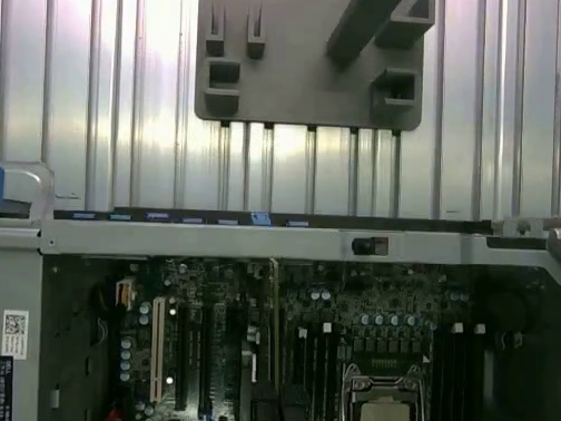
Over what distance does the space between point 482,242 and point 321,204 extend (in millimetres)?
167

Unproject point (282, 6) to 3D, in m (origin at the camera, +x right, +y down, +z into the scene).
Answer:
(0.001, -0.184, 0.408)

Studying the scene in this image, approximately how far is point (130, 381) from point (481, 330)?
0.303 m

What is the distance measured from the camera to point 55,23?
0.389 metres

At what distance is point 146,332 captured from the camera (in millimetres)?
362

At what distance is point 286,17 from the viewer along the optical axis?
0.408 meters

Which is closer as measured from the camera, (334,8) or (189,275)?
(189,275)

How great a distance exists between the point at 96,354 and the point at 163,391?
0.069 m

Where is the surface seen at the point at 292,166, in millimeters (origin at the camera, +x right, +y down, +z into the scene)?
(10, -40, 407)

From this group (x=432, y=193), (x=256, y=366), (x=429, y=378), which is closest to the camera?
(x=256, y=366)

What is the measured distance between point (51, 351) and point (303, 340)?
0.690 feet

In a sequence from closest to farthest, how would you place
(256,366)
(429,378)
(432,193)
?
(256,366), (429,378), (432,193)

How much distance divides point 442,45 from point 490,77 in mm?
55

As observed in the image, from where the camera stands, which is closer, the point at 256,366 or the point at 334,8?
the point at 256,366

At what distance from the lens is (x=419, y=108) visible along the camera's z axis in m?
0.421

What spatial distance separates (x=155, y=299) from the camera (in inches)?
14.11

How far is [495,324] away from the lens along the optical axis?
38.9 cm

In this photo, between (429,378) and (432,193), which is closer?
(429,378)

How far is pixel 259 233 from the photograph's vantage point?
231mm

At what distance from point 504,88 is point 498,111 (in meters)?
0.023

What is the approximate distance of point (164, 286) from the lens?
0.370 meters

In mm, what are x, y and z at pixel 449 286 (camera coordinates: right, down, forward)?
(150, 69, 402)

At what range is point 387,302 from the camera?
39.4 cm
